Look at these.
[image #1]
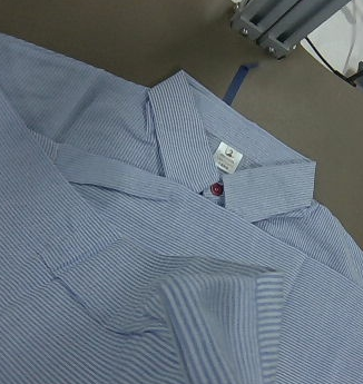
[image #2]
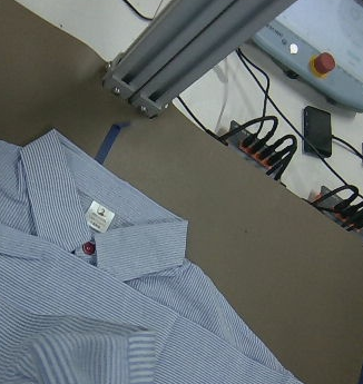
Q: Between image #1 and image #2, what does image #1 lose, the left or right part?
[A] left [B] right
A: B
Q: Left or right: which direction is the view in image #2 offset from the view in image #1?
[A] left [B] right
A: B
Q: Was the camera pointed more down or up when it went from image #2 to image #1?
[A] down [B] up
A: A
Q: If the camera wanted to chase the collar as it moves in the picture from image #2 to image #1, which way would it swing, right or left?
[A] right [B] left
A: A
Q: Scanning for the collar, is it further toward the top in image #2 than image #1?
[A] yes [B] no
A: B
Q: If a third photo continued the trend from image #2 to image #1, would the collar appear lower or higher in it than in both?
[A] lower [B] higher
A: B
